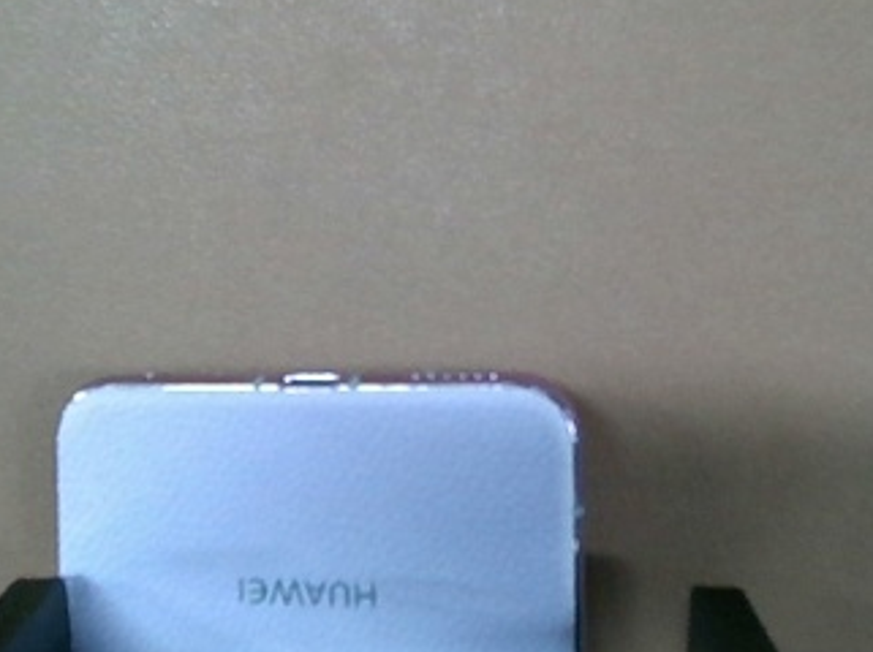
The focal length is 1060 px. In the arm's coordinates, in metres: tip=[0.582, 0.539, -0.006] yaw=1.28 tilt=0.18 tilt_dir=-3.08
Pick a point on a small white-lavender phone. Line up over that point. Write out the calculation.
Small white-lavender phone: at (316, 634)
Going straight down, the gripper lands at: (389, 612)
Error right in the image ≈ -0.007 m
Error up in the image ≈ 0.003 m
Image right, in the arm's axes = (cos(yaw), sin(yaw)) = (cos(1.28), sin(1.28)) = (0.287, 0.958)
Image up, in the arm's axes = (-sin(yaw), cos(yaw)) = (-0.958, 0.287)
Move = error right × image right + error up × image up = -0.007 × (0.287, 0.958) + 0.003 × (-0.958, 0.287) = (-0.005, -0.006) m
Goal = tip + move = (0.582, 0.539) + (-0.005, -0.006) = (0.577, 0.533) m
Distance to move = √((-0.005)² + (-0.006)²) = 0.008 m
Lined up before moving (within 0.02 m)? 0.008 < 0.02, so yes
